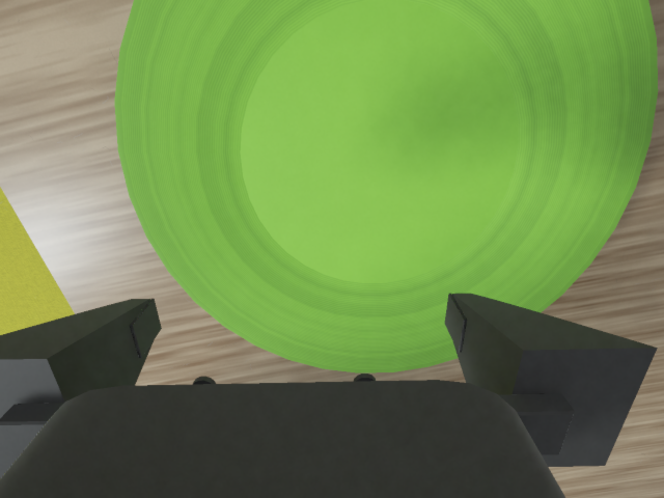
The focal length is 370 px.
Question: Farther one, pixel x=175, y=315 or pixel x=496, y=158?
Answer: pixel x=175, y=315

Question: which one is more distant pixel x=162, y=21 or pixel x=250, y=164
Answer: pixel x=250, y=164

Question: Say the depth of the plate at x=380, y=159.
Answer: roughly 20.6 centimeters

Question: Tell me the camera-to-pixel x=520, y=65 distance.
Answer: roughly 18.6 centimeters

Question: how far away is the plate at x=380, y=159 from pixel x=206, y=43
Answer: roughly 10.4 centimeters

